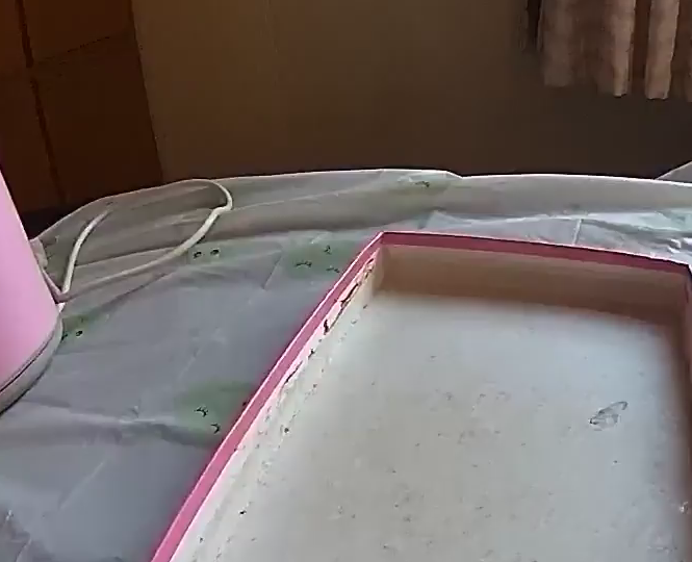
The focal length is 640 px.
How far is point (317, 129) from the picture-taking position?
152.6 cm

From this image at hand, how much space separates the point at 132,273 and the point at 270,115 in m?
1.19

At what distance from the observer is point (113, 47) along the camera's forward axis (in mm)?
1541

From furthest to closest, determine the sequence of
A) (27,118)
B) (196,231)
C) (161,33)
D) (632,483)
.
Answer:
(161,33) → (27,118) → (196,231) → (632,483)

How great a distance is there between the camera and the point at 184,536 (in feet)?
0.67

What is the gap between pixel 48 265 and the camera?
54.6 cm

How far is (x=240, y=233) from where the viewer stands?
0.50 metres

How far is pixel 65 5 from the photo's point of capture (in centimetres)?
134.7

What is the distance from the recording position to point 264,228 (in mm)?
498

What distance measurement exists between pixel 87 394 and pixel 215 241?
0.18 metres

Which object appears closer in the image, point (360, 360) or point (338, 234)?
point (360, 360)

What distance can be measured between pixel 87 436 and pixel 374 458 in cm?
16.1

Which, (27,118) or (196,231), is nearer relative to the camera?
(196,231)

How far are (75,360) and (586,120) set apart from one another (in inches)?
44.00

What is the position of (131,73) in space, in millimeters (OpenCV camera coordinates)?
(-599, -576, 1618)

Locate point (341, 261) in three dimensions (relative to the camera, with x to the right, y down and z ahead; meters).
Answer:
(-0.003, -0.013, 0.425)

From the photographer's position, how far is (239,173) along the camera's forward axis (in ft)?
5.52

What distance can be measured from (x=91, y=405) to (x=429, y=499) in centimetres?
20.8

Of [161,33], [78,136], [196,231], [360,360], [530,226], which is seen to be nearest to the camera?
[360,360]

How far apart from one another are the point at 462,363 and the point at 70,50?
1454 millimetres

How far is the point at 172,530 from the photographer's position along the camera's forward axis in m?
0.20

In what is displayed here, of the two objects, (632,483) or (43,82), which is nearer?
(632,483)

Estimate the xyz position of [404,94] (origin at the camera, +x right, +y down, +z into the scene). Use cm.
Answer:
(11.1, -42.0, 139.3)
